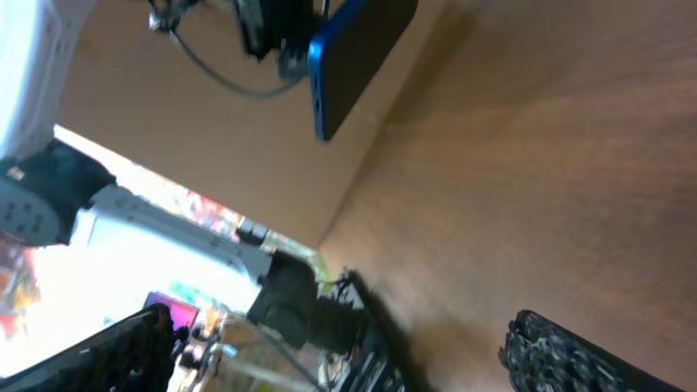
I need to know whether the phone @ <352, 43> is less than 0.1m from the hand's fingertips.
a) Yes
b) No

b)

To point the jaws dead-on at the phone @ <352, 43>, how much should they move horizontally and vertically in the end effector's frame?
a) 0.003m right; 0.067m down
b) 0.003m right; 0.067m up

b)

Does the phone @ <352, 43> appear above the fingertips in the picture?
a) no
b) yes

b)

